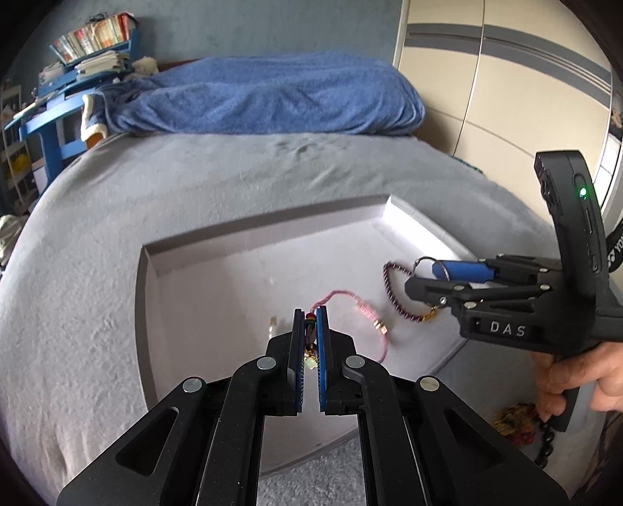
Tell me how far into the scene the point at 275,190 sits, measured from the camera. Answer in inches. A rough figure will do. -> 14 in
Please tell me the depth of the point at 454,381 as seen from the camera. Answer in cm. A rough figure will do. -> 14 cm
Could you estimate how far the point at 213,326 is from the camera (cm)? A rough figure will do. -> 16 cm
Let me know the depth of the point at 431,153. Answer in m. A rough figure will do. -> 0.75 m
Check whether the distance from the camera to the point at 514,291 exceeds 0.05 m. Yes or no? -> Yes
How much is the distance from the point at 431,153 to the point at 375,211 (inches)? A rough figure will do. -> 26 in
